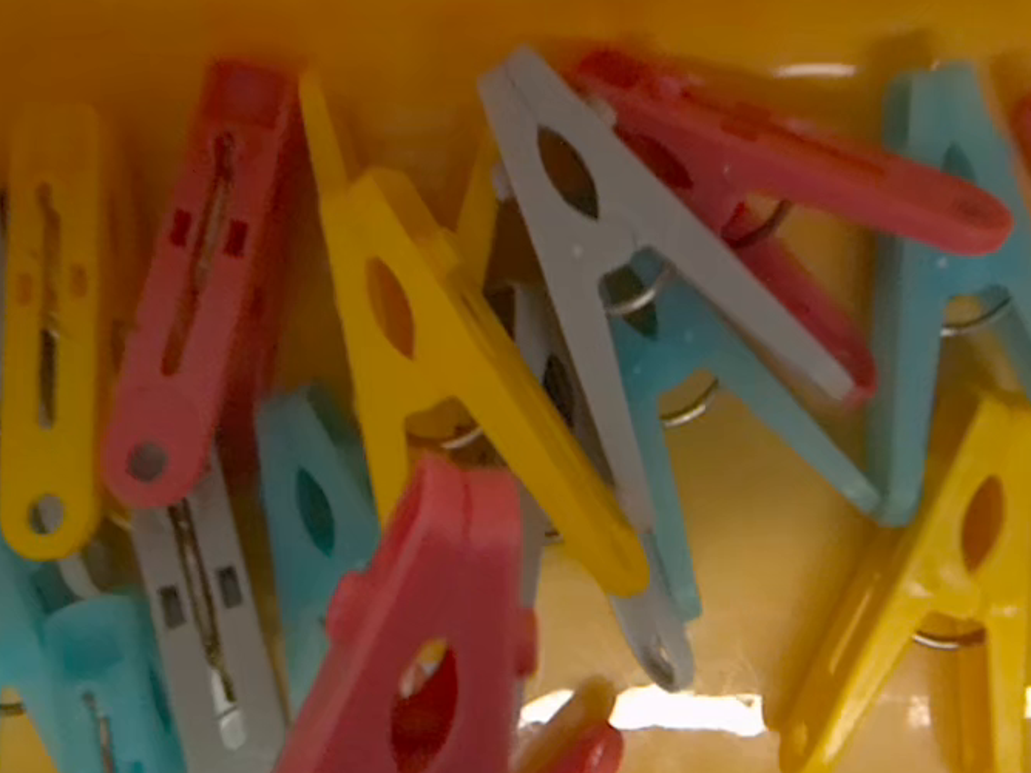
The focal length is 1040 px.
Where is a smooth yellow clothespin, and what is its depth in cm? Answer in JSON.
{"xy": [73, 244], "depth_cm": 12.9}
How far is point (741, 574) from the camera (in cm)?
14.2
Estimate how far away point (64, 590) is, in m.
0.14
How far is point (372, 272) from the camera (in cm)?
12.0
